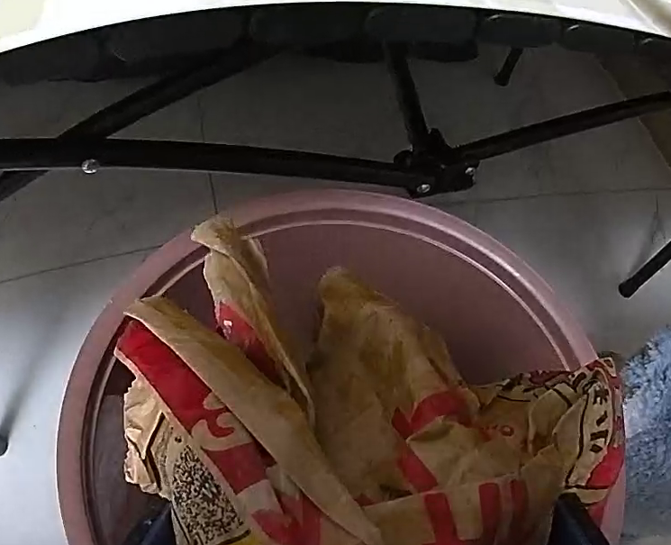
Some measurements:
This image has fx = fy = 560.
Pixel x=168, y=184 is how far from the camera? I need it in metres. About 0.685 m
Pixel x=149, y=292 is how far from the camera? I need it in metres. About 0.247 m
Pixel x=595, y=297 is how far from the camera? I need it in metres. About 0.702 m
